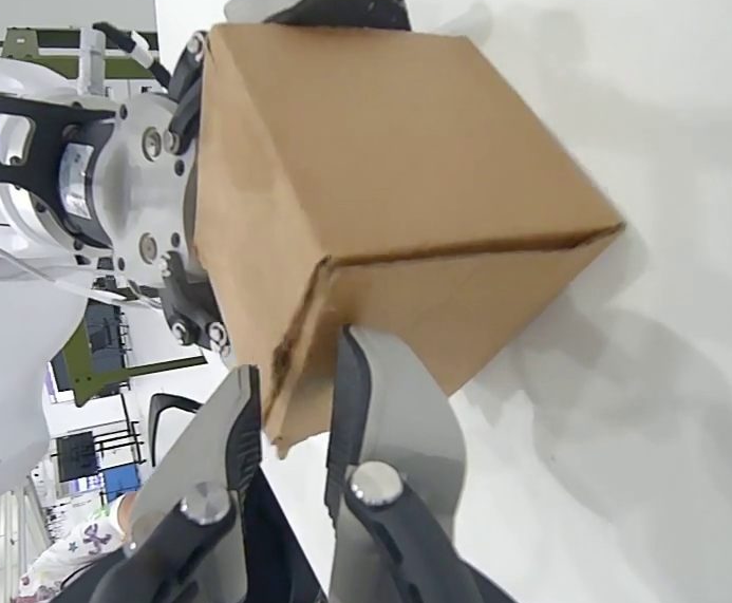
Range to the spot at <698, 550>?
12.8 cm.

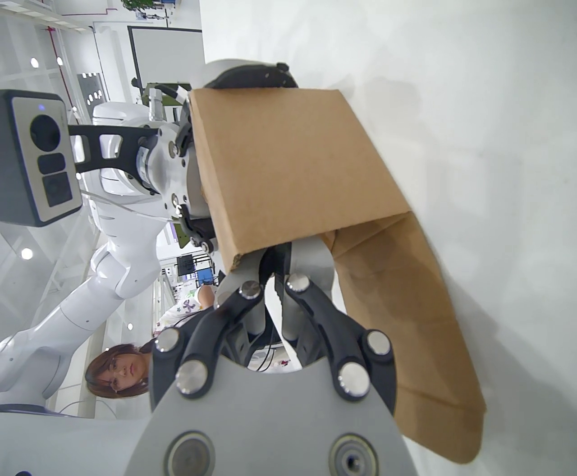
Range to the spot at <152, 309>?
500.0 cm.

